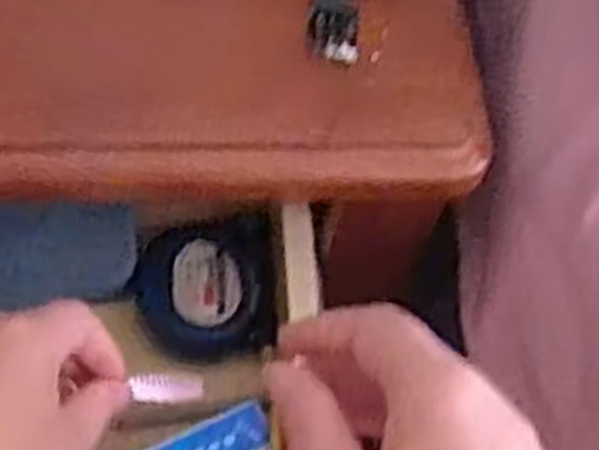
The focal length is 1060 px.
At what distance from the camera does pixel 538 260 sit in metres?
0.47

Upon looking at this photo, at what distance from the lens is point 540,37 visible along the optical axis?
47.7 cm

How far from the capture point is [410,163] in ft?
1.35

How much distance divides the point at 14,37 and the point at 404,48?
154mm

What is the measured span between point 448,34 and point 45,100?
0.538 ft

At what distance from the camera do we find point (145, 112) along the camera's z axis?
1.287 ft

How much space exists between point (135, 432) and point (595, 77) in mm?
262

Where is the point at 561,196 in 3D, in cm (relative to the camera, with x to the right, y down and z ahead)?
(11.1, -1.2, 46.1)

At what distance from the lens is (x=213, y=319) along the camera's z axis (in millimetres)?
492

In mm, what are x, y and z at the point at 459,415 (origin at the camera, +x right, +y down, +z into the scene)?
(40, 48, 273)

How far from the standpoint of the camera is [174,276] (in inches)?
19.42

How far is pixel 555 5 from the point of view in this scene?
0.48m

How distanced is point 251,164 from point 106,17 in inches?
3.28

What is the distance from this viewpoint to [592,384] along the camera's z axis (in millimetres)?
447

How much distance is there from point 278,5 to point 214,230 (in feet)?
0.43

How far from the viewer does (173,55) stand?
1.335 ft

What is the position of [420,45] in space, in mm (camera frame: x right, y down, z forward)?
(48, -72, 426)
